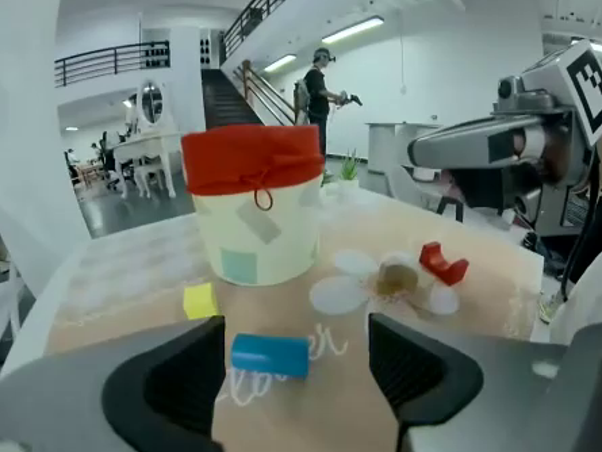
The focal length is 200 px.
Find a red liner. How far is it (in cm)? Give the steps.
Position in the image: (252, 160)
Endpoints: (250, 124), (254, 192)
Size in pixels = sqrt((254 - 250)**2 + (192 - 124)**2) = 68 px
Physical size ~ 6.3 cm
Distance from the camera = focal length * physical size / size in pixels = 200 * 6.3 / 68 = 18.5 cm
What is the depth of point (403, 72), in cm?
250.2
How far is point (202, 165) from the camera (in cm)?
19.4
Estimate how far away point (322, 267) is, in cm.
28.0
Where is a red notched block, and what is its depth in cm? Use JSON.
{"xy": [445, 268], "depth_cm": 22.8}
